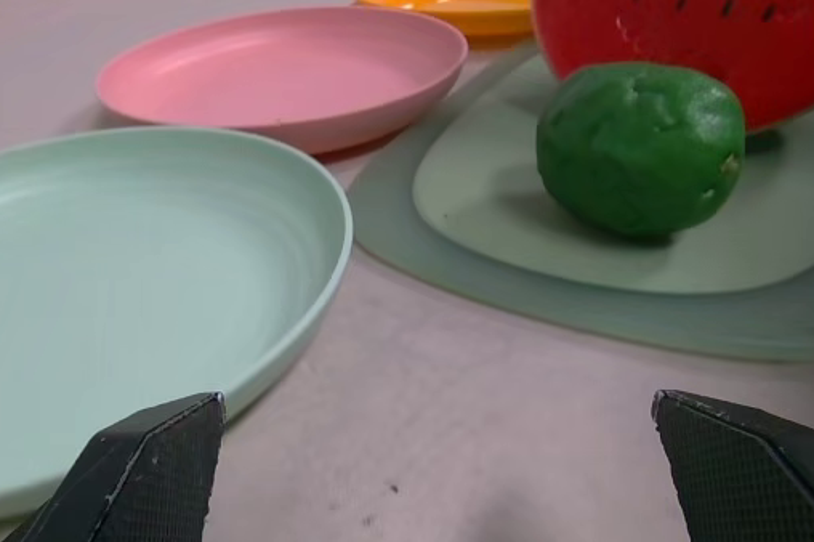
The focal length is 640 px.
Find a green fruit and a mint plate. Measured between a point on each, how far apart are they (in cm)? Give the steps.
Green fruit: pixel (640, 146), depth ≈ 18.3 cm
Mint plate: pixel (64, 292), depth ≈ 21.3 cm
Difference across the image ≈ 18.7 cm
Depth difference = 21.3 - 18.3 = 3.0 cm
Distance = √(difference across the image² + depth difference²) = √(18.7² + 3.0²) = 18.9 cm
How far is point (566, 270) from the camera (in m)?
0.205
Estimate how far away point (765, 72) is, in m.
0.236
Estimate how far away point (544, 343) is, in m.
0.186
